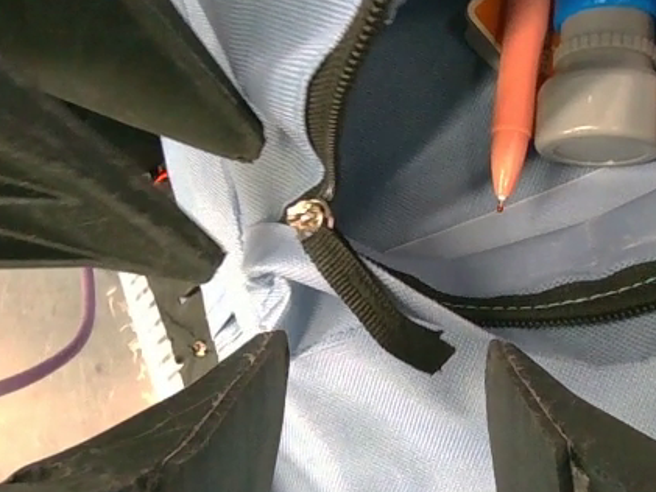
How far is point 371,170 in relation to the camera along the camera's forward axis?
8.26 inches

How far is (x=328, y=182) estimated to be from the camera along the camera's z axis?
0.516ft

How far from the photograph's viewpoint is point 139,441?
8.9cm

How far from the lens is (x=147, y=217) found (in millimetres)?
147

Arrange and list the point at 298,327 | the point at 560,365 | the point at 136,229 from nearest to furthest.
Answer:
the point at 136,229
the point at 560,365
the point at 298,327

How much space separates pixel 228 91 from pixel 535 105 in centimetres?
7.8

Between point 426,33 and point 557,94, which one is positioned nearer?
point 557,94

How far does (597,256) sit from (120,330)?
319 mm

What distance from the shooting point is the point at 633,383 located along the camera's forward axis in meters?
0.160

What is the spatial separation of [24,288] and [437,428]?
389 millimetres

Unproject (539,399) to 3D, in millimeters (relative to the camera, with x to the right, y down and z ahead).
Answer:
(33, 24, 101)

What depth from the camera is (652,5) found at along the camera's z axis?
0.515ft

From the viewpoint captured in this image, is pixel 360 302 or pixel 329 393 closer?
pixel 360 302

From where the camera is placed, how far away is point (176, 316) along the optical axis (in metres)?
0.381

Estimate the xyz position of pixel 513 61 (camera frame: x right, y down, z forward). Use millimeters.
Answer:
(48, -47, 171)

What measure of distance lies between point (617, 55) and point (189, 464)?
0.444 ft

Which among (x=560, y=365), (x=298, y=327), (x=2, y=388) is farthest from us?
(x=2, y=388)

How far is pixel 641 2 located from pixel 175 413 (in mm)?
140

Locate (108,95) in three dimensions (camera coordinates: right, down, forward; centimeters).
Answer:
(-5.5, -3.8, 18.0)

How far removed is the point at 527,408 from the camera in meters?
0.097

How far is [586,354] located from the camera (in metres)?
0.169

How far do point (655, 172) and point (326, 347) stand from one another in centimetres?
10.2

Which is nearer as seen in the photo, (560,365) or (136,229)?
(136,229)
